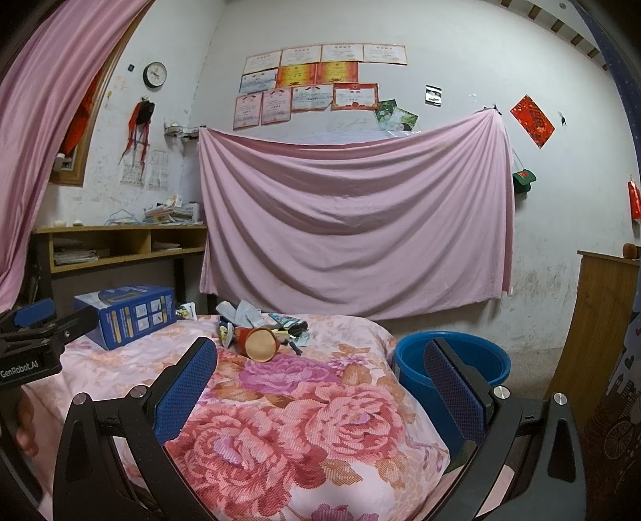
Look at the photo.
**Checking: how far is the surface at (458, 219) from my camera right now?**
I'd estimate 111 cm.

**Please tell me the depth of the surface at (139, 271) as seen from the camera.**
Depth: 121 cm.

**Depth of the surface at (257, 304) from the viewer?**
132 cm, roughly.

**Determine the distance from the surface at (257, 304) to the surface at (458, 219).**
About 118 cm apart.

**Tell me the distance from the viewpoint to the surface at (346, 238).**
Roughly 127 cm.

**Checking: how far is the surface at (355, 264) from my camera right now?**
It's about 126 cm away.

